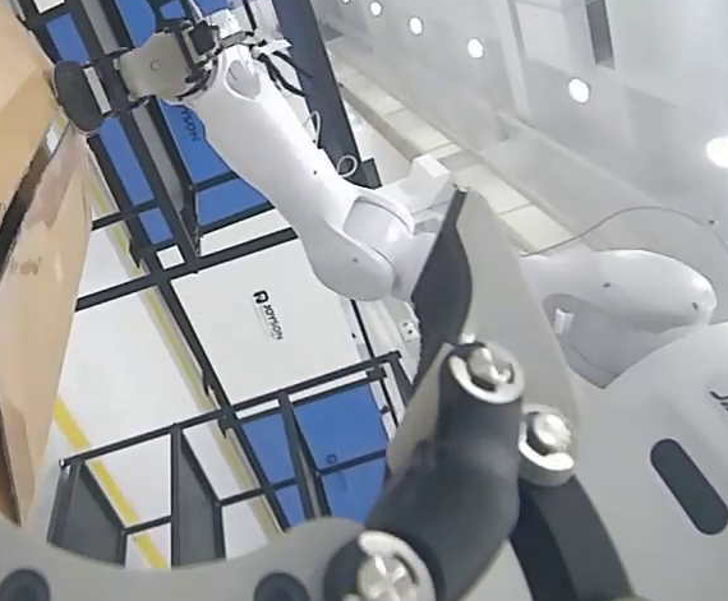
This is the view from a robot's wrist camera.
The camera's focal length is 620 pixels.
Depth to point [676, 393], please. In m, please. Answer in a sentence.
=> Along the camera's viewing axis, point [676, 393] is 0.530 m out.
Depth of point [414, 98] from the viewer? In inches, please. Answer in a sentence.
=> The depth of point [414, 98] is 250.5 in.
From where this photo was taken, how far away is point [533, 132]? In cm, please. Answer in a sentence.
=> From the viewpoint of this photo, point [533, 132] is 578.2 cm away.
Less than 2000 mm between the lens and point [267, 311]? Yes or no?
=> no
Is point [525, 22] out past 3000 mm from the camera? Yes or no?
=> yes
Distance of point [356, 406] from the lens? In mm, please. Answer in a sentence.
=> In camera coordinates, point [356, 406] has a depth of 3313 mm.
